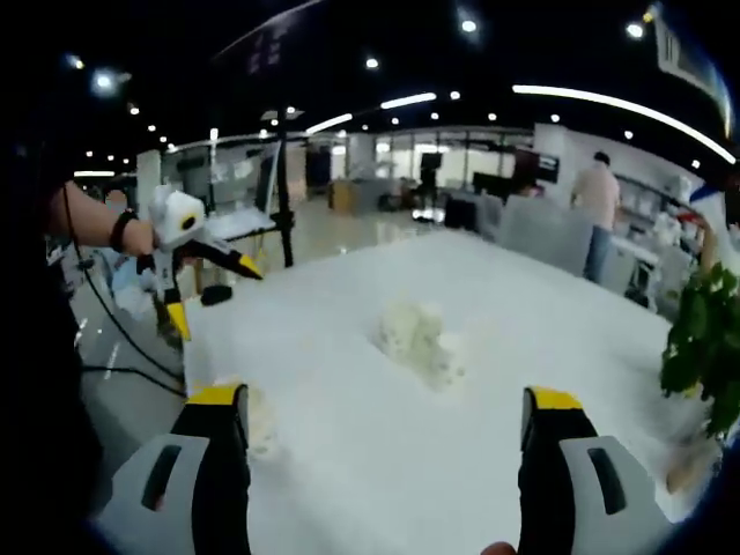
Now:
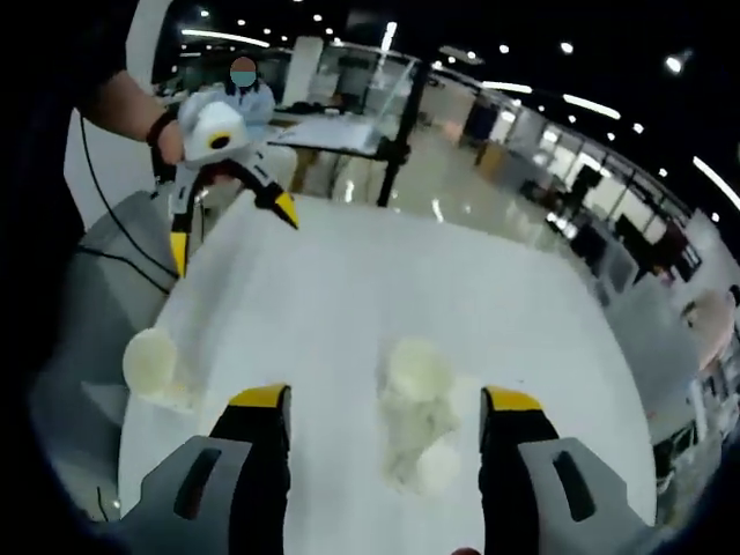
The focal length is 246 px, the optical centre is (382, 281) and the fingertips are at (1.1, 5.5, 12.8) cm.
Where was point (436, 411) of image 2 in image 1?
[425, 330]
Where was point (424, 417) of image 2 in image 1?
[422, 338]
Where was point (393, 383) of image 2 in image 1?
[392, 330]
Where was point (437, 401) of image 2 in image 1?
[421, 323]
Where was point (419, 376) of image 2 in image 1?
[404, 315]
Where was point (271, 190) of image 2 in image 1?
[233, 256]
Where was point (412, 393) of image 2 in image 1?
[405, 329]
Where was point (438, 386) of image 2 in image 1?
[416, 314]
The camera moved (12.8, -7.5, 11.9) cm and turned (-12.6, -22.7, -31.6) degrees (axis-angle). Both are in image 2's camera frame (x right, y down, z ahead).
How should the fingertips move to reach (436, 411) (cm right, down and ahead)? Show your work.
In image 1: (425, 330)
Lens distortion: too large to triangulate
Estimated depth: about 23.6 cm
Right of the camera: about 5.8 cm
Down from the camera: about 14.0 cm
From the fingertips = (right, down, depth) - fingertips = (5.8, 14.0, 23.6) - (1.1, 5.5, 12.8) = (4.7, 8.5, 10.8) cm
Would closing now pinch that exact spot? no
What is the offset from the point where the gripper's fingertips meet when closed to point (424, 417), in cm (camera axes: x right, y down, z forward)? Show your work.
In image 1: (422, 338)
Lens distortion: too large to triangulate
Estimated depth: about 26.1 cm
Right of the camera: about 5.1 cm
Down from the camera: about 16.4 cm
From the fingertips = (right, down, depth) - fingertips = (5.1, 16.4, 26.1) - (1.1, 5.5, 12.8) = (4.0, 10.9, 13.3) cm
Would closing now pinch that exact spot? no
